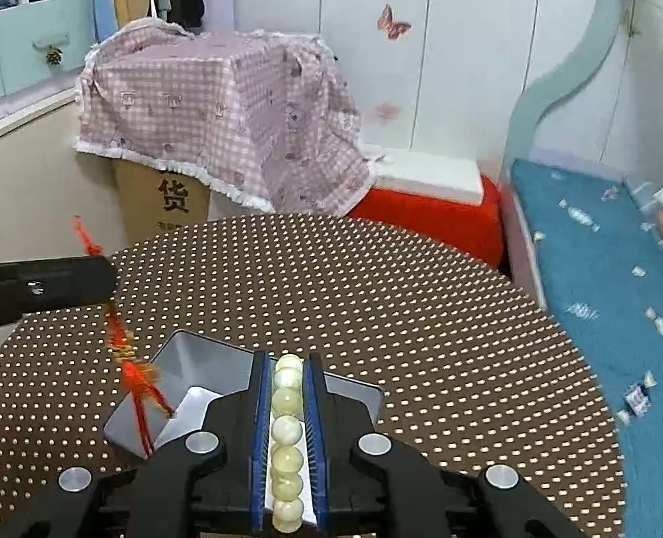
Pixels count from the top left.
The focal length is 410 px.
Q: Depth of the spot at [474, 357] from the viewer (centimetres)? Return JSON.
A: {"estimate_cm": 34.7}
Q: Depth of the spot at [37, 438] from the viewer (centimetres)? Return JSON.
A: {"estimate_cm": 24.2}
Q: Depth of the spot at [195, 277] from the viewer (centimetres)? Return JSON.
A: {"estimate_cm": 41.4}
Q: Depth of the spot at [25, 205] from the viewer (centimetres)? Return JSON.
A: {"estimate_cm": 82.1}
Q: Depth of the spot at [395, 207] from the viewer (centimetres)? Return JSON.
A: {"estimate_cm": 137.4}
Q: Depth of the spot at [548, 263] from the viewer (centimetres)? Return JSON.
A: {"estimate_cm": 96.9}
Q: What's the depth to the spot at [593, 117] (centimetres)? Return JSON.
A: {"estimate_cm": 129.0}
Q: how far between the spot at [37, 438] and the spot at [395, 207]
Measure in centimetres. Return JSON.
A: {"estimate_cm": 126.3}
